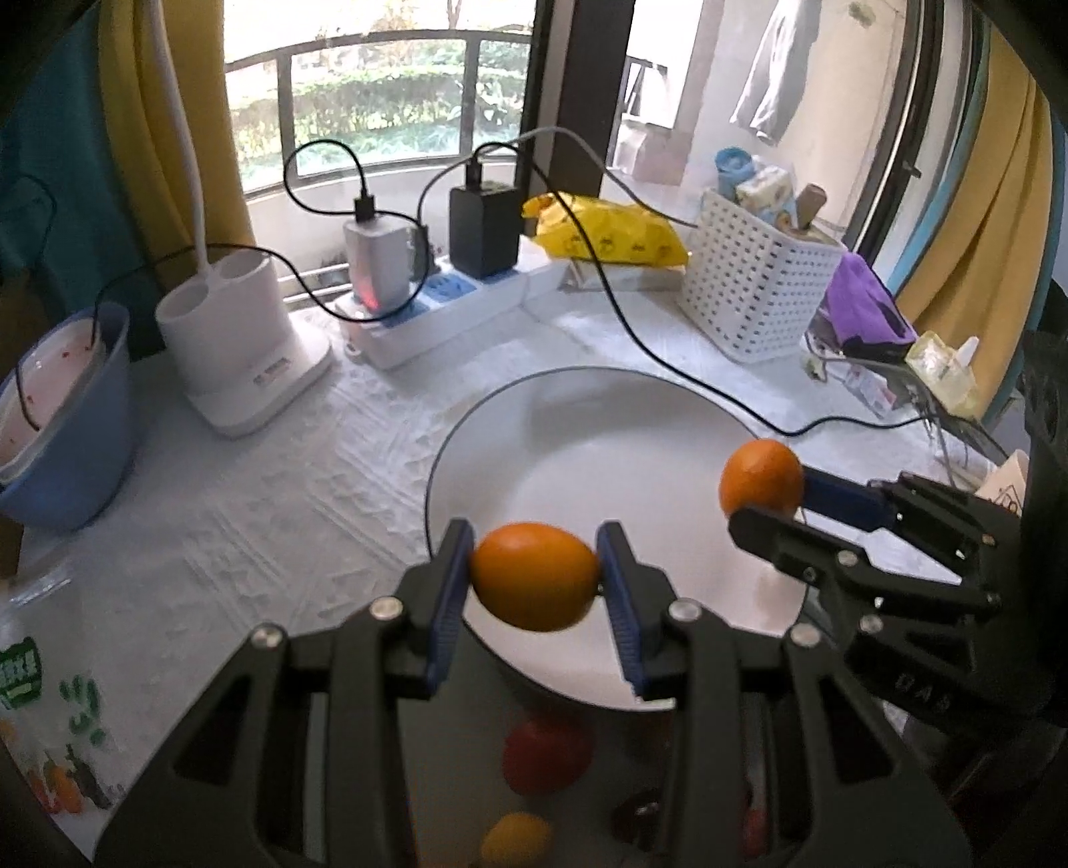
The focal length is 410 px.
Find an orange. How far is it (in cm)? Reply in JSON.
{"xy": [534, 576], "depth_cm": 10.0}
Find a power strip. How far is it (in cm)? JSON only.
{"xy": [440, 307], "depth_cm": 25.9}
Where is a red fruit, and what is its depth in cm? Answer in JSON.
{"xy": [547, 755], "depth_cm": 10.2}
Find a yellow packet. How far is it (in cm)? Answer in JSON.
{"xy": [605, 230], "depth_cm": 30.7}
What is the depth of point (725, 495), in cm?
14.4
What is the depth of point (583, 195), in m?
0.364
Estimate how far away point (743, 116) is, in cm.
101.1
